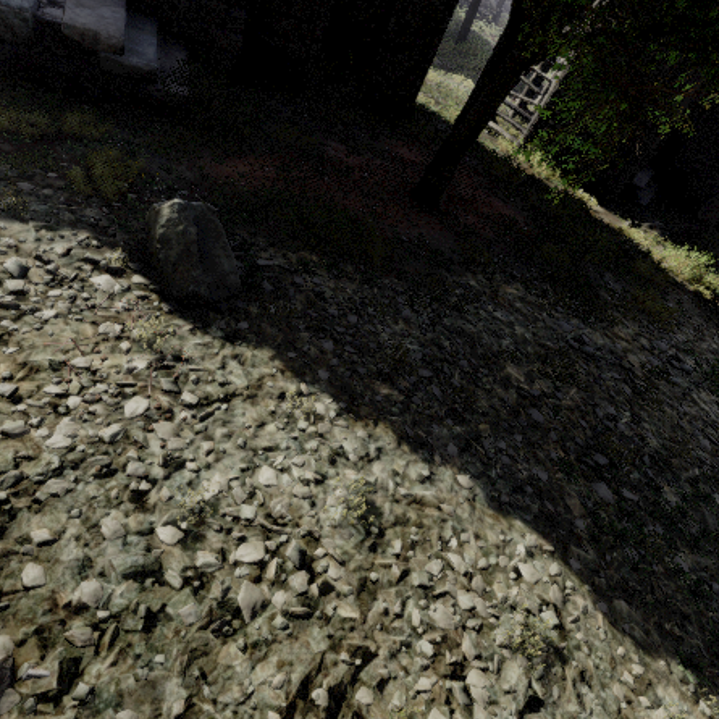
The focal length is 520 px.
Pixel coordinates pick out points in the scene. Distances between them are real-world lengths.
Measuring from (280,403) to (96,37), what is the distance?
6629 mm

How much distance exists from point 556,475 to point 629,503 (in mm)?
930

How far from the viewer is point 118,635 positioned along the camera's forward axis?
10.2 feet

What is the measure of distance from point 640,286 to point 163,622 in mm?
10913

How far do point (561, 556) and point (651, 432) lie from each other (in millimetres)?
3143

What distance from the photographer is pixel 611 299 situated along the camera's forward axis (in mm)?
9734

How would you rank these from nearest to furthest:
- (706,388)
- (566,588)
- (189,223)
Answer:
(566,588) < (189,223) < (706,388)

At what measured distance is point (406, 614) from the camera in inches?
153

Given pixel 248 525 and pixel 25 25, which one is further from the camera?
pixel 25 25

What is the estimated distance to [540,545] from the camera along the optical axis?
16.0 feet

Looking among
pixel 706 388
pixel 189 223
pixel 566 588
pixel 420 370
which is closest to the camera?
pixel 566 588

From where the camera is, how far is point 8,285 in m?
4.57

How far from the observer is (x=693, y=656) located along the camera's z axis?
182 inches

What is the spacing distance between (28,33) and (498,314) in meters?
8.00

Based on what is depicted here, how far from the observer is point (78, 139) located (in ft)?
22.7

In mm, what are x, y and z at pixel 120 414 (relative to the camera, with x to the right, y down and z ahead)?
(-1915, 424, 4134)

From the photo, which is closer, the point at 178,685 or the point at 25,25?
the point at 178,685

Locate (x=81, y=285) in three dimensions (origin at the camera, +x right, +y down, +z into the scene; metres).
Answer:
(-2.70, -0.74, 4.94)

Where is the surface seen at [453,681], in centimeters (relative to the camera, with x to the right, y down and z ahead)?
(64, 220, 370)

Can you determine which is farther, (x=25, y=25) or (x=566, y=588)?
(x=25, y=25)

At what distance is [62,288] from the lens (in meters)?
4.84

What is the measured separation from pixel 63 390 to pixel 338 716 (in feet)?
9.97

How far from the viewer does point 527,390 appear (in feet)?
21.8
